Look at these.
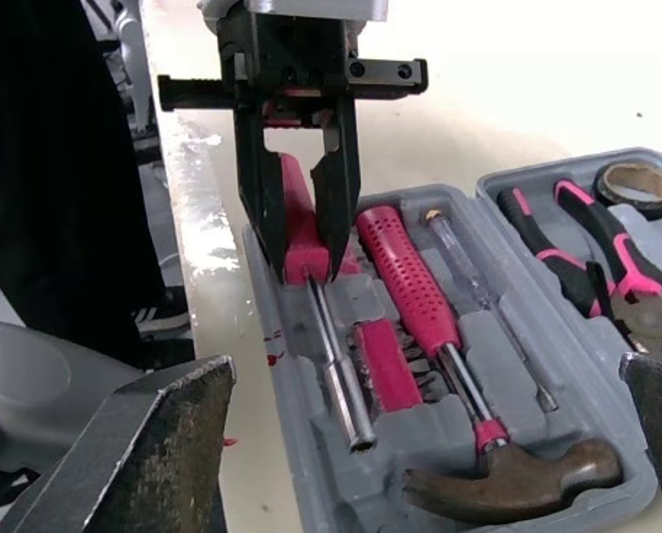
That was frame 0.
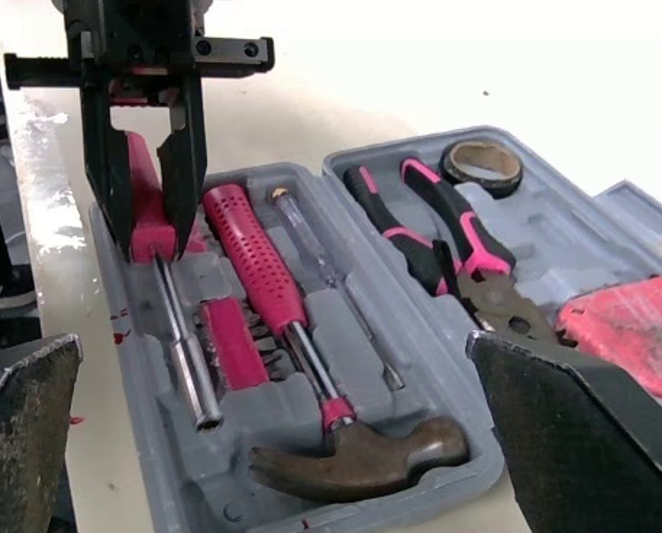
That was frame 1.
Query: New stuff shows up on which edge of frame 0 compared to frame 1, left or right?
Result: Left.
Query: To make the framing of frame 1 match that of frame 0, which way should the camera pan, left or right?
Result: Left.
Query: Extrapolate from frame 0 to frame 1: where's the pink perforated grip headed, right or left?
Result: Left.
